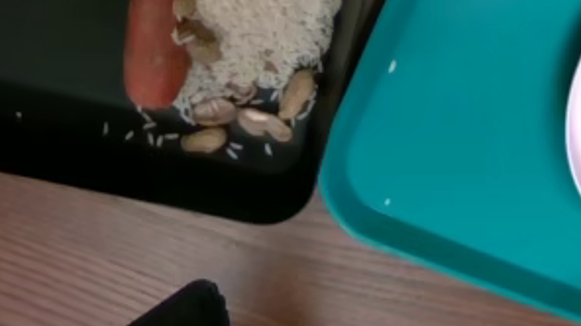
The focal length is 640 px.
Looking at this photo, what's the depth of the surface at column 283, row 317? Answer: around 0.396 meters
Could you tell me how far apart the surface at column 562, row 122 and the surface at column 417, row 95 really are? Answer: around 0.083 meters
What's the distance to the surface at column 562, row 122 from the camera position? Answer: around 0.329 meters
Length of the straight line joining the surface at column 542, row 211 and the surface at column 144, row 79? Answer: around 0.224 meters
